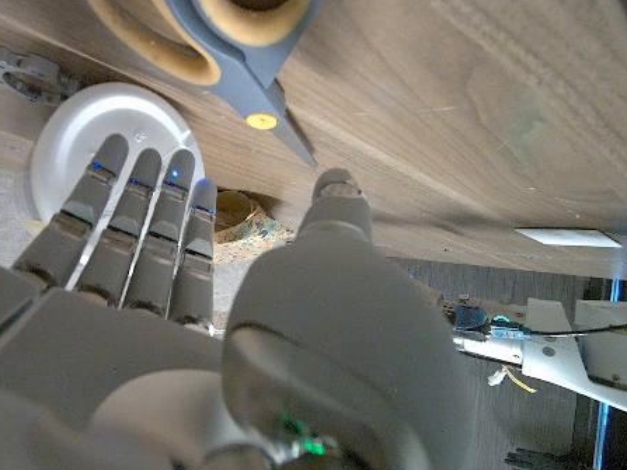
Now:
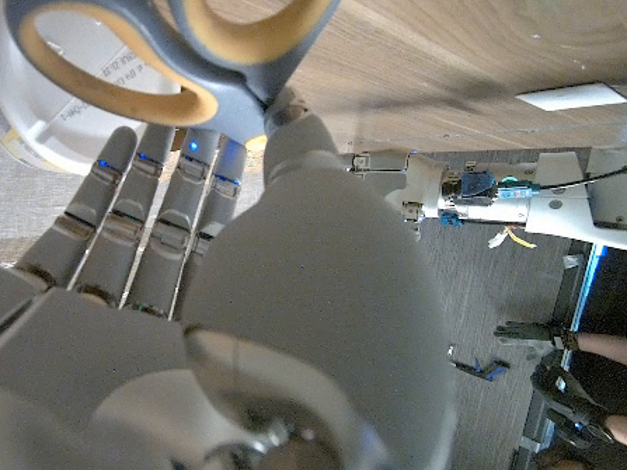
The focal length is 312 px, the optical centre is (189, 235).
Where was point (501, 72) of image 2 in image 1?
[500, 210]
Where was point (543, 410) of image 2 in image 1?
out of view
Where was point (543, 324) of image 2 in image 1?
[559, 457]
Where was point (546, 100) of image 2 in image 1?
[543, 236]
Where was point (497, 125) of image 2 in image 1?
[496, 248]
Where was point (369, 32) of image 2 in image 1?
[378, 167]
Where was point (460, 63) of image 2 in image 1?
[462, 199]
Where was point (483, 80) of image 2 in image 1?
[483, 213]
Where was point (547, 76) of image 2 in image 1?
[544, 218]
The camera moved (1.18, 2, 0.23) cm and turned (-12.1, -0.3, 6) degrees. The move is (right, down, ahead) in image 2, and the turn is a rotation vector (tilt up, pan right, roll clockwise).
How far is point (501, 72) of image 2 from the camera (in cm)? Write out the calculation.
Match in image 1: (500, 210)
Lens distortion: small, but non-square pixels can throw off triangulation
Estimated depth ≈ 27.5 cm
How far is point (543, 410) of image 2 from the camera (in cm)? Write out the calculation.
Match in image 1: out of view, so can't triangulate
Estimated depth ≈ 142.8 cm
